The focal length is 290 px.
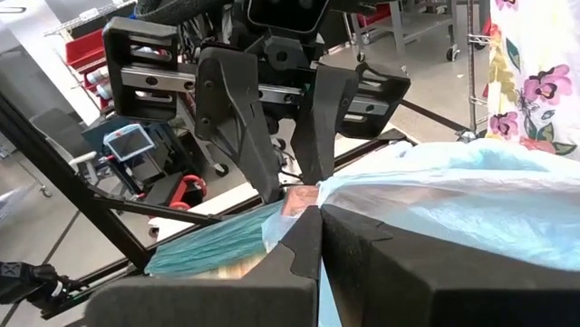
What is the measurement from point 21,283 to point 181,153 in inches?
83.55

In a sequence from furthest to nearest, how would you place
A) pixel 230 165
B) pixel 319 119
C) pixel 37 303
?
pixel 230 165 > pixel 37 303 > pixel 319 119

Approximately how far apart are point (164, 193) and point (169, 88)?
87.65 inches

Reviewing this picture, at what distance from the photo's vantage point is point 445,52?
3.358 meters

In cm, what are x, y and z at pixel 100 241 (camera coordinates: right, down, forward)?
(-172.2, 68.3, 261.9)

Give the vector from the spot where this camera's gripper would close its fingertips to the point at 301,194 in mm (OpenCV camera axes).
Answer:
(-6, -5, 28)

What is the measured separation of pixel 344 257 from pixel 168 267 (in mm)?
687

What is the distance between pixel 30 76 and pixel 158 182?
3.734 m

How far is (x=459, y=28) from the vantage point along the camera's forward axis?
3100mm

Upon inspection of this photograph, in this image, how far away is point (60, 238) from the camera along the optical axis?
2943 mm

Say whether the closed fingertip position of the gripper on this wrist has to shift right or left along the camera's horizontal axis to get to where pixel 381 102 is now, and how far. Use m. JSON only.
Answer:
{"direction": "right", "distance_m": 0.054}

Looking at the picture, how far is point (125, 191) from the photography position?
2712 mm

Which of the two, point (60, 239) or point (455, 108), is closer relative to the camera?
point (455, 108)

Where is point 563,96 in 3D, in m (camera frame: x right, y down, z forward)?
(1.061, -0.266, 1.138)

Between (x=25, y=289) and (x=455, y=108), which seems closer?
(x=25, y=289)

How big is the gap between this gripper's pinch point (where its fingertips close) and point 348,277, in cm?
4.8

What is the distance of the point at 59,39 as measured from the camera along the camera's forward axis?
158.01 inches

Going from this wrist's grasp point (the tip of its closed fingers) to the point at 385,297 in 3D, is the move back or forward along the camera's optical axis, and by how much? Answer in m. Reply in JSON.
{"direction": "back", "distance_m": 0.068}

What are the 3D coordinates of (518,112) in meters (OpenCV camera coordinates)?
(1.054, -0.244, 1.349)

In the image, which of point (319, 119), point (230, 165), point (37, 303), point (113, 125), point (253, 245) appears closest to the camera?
point (319, 119)

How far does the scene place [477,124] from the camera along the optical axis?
1.717 meters

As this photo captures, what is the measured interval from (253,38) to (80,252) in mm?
3178

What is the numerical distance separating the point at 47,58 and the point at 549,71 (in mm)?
5626

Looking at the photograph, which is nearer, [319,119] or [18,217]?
[319,119]

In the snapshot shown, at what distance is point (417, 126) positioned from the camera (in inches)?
92.87

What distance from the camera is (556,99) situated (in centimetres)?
116.3

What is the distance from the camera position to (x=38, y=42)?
418.0cm
